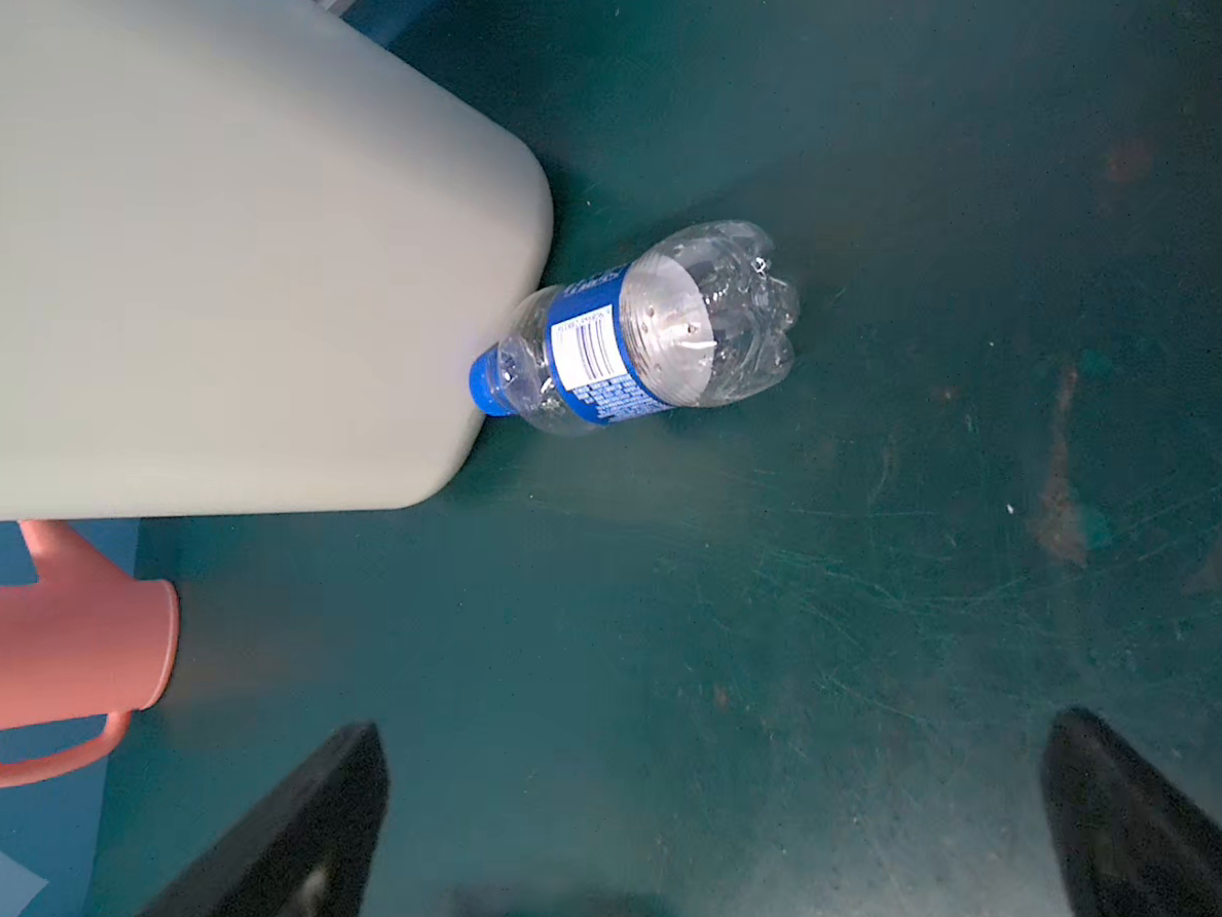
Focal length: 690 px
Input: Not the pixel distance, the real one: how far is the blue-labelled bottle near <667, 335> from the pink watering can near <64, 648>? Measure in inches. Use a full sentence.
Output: The Euclidean distance from the blue-labelled bottle near <667, 335> to the pink watering can near <64, 648> measures 21.8 inches.
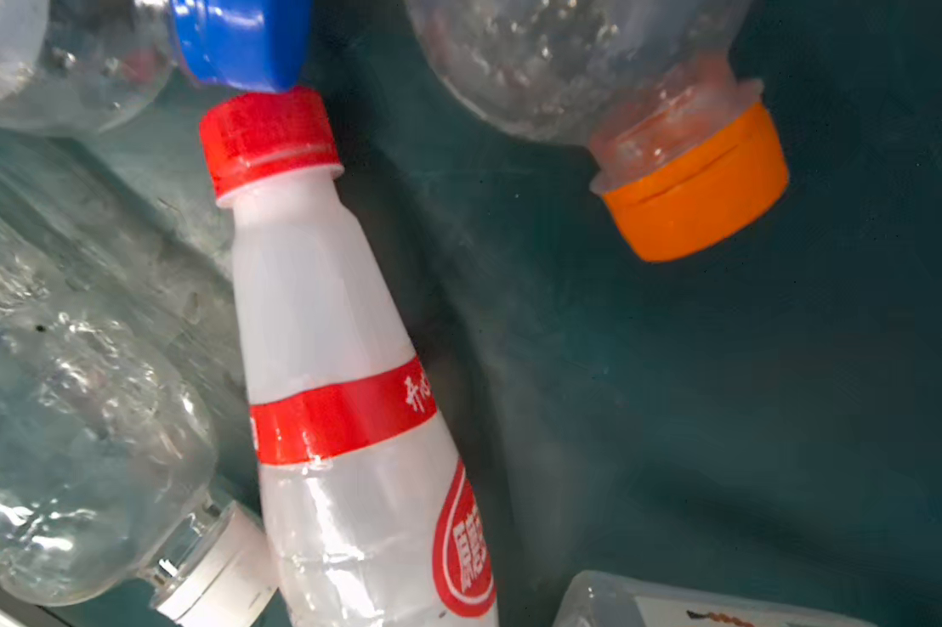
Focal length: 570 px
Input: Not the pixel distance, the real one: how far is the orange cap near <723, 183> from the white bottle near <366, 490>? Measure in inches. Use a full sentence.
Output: The Euclidean distance from the orange cap near <723, 183> to the white bottle near <366, 490> measures 3.5 inches.
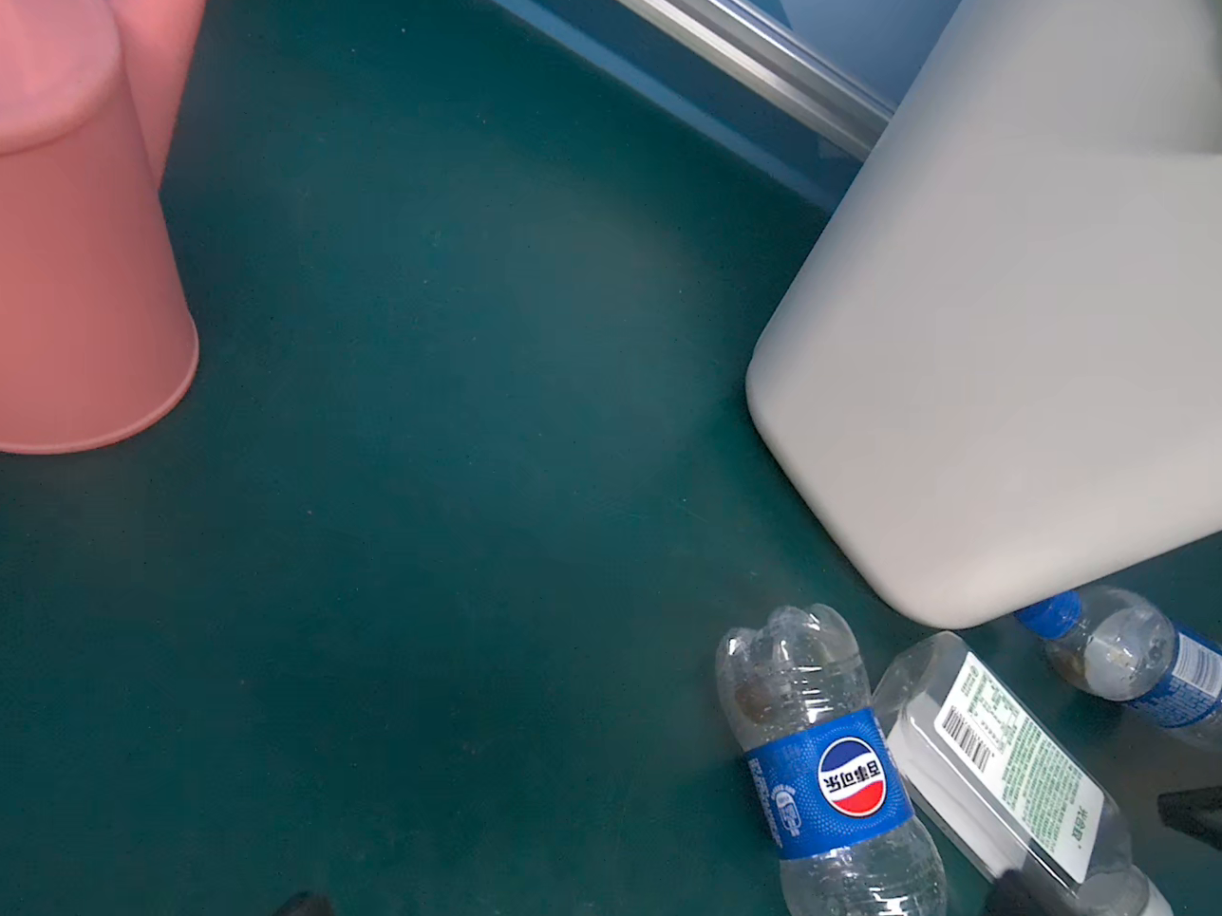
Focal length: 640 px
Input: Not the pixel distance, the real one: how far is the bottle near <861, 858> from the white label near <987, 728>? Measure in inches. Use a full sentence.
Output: The Euclidean distance from the bottle near <861, 858> to the white label near <987, 728> measures 3.9 inches.
